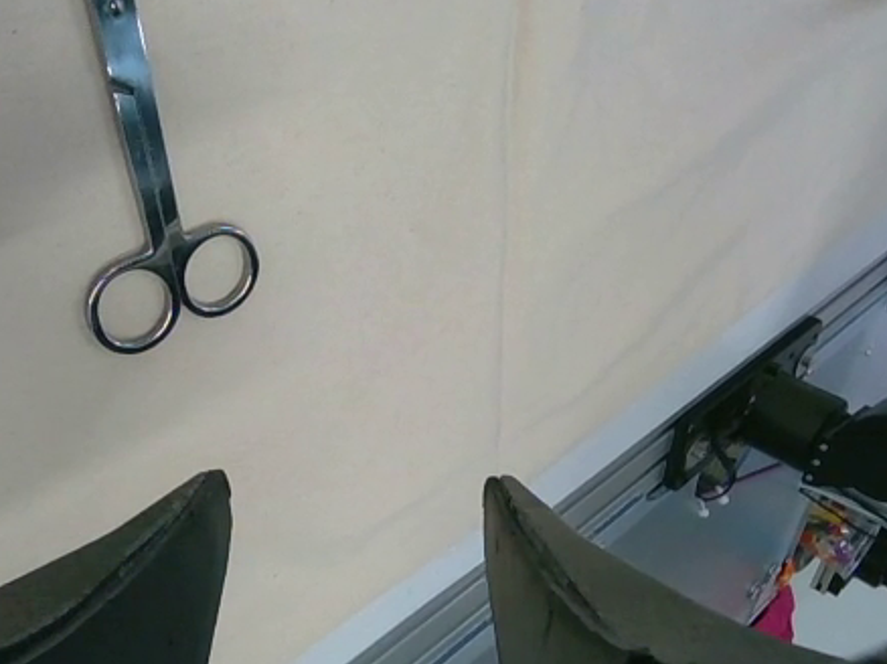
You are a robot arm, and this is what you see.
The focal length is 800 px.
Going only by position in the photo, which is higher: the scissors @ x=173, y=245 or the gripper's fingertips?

In the photo, the scissors @ x=173, y=245 appears higher than the gripper's fingertips.

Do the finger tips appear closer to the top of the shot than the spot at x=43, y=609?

Yes.

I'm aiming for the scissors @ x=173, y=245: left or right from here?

Aligning the TCP with the scissors @ x=173, y=245 requires a shift to the left.

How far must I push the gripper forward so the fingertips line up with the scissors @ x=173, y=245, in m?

Ignoring sideways offset, the scissors @ x=173, y=245 is ahead of the fingertips along the gripper's pointing direction by 0.087 metres.

